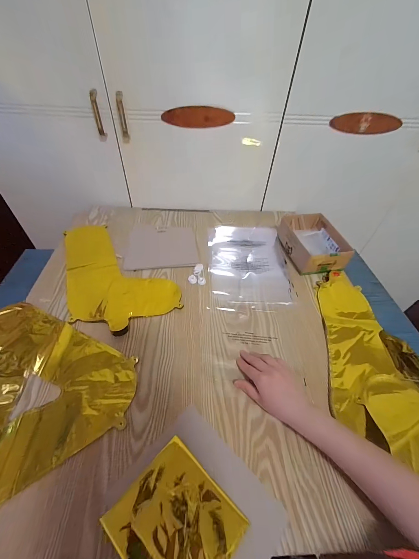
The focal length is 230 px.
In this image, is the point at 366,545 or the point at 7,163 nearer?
the point at 366,545

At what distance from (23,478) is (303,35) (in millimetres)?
990

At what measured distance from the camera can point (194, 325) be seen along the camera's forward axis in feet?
1.658

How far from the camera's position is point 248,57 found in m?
0.574

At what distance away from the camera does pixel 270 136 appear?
691 mm

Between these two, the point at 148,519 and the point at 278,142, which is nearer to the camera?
the point at 148,519

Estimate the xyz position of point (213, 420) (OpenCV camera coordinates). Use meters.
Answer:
(0.006, 0.236, 0.384)

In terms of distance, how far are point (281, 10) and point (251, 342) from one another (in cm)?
71.6

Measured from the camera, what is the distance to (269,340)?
1.606ft

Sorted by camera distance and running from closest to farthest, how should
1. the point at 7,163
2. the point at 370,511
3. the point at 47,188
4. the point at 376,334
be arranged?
1. the point at 370,511
2. the point at 376,334
3. the point at 7,163
4. the point at 47,188

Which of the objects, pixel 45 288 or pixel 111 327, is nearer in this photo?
pixel 111 327

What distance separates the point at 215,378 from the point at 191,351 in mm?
71

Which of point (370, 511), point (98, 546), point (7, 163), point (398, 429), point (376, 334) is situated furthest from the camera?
point (7, 163)

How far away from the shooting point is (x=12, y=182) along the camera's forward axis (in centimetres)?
84.9

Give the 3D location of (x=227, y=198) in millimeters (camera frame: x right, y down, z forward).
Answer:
(60, -284, 826)

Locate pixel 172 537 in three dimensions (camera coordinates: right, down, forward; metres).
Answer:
(-0.048, 0.327, 0.288)

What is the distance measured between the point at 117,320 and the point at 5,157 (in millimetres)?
809

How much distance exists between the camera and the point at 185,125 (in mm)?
641

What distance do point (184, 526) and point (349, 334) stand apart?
438mm

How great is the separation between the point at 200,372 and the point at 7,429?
320 millimetres

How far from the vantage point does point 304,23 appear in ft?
1.734

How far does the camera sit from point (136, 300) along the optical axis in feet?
1.774

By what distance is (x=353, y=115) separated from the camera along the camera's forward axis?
66.5cm
